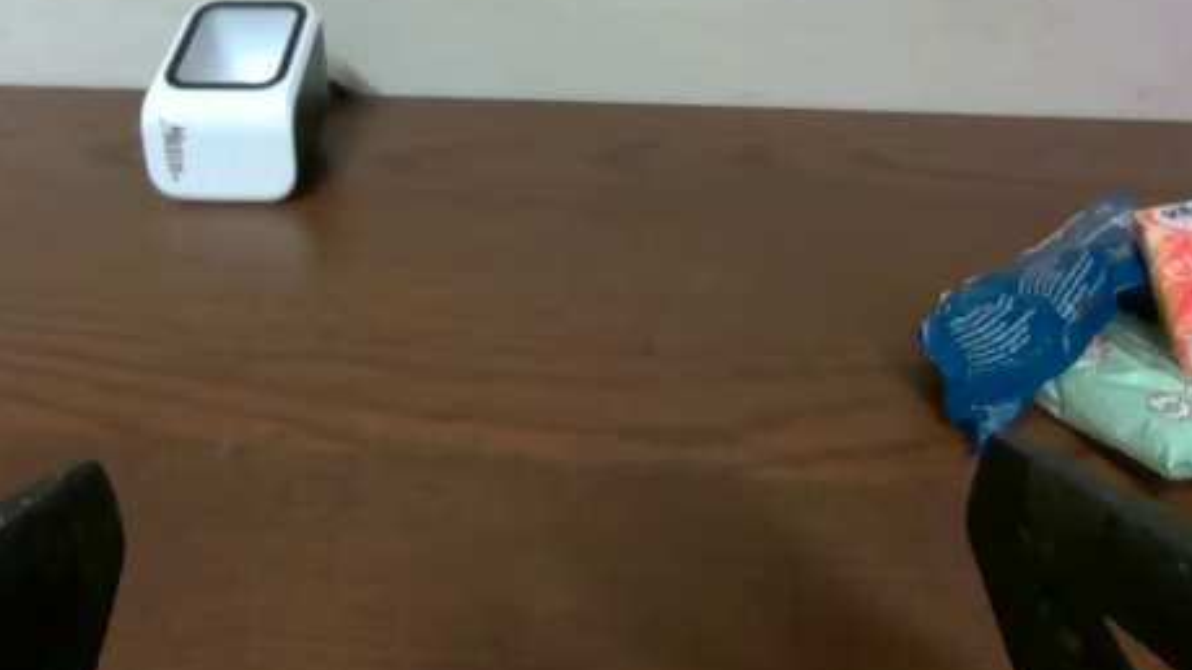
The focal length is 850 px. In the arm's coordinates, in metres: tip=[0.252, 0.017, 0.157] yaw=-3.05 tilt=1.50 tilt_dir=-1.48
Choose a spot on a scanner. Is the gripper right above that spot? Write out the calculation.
Scanner: at (229, 97)
Spot straight below the gripper: below the image
Offset right in the image ≈ -0.165 m
Offset up in the image ≈ 0.366 m
Image right, in the arm's axes = (cos(yaw), sin(yaw)) = (cos(-3.05), sin(-3.05)) = (-0.996, -0.091)
Image up, in the arm's axes = (-sin(yaw), cos(yaw)) = (0.091, -0.996)
Move = offset right · image right + offset up · image up = -0.165 · (-0.996, -0.091) + 0.366 · (0.091, -0.996) = (0.198, -0.350) m
New position = tip + move = (0.252, 0.017) + (0.198, -0.350) = (0.450, -0.333) m
Distance to move = √(0.198² + (-0.350)²) = 0.402 m
Lined up (within 0.02 m)? 0.402 ≥ 0.02, so no
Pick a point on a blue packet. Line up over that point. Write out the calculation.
Blue packet: at (1027, 331)
Spot straight below the gripper: below the image
Offset right in the image ≈ 0.185 m
Offset up in the image ≈ 0.191 m
Image right, in the arm's axes = (cos(yaw), sin(yaw)) = (cos(-3.05), sin(-3.05)) = (-0.996, -0.091)
Image up, in the arm's axes = (-sin(yaw), cos(yaw)) = (0.091, -0.996)
Move = offset right · image right + offset up · image up = 0.185 · (-0.996, -0.091) + 0.191 · (0.091, -0.996) = (-0.167, -0.207) m
New position = tip + move = (0.252, 0.017) + (-0.167, -0.207) = (0.085, -0.190) m
Distance to move = √((-0.167)² + (-0.207)²) = 0.266 m
Lined up before the move (within 0.02 m)? 0.266 ≥ 0.02, so no
